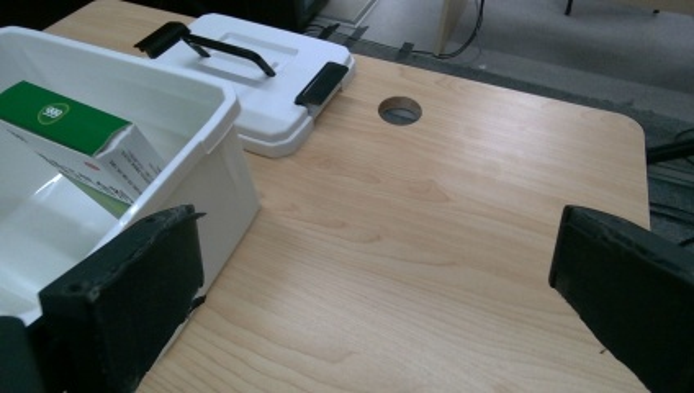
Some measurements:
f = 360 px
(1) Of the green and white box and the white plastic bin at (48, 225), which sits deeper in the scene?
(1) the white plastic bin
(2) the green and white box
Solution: (1)
